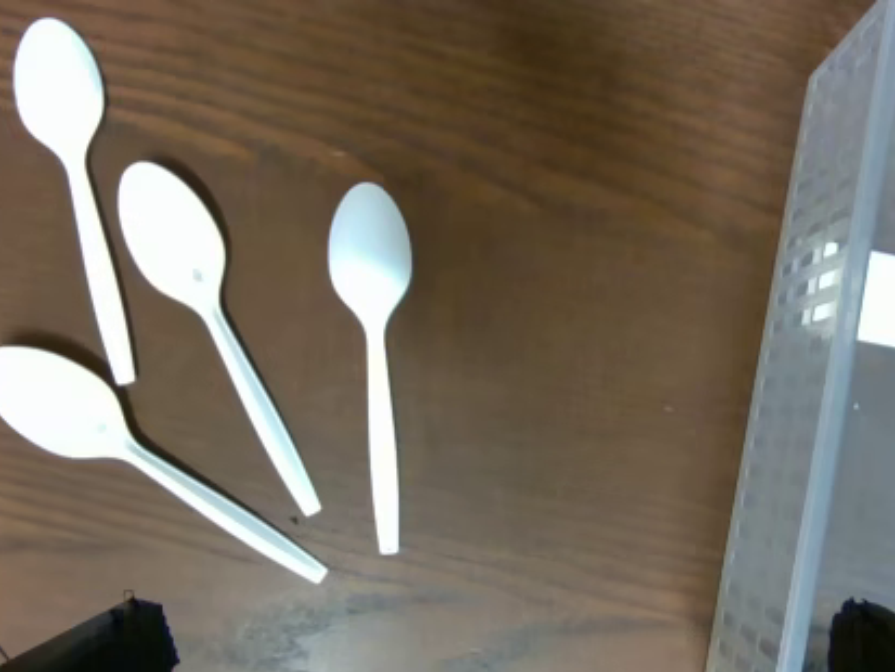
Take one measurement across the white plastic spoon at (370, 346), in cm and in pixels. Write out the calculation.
Real span: about 13.6 cm
Opposite edges: (370, 185), (370, 482)
Span in the image = 482 - 185 = 297 px
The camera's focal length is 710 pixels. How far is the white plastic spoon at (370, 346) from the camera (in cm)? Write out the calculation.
Depth = focal length * real span / span in the image = 710 * 13.6 / 297 = 32.5 cm
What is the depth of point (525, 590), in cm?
32.3
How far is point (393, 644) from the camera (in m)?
0.317
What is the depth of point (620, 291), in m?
0.334
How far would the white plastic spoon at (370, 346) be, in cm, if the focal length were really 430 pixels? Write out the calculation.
Depth = focal length * real span / span in the image = 430 * 13.6 / 297 = 19.7 cm
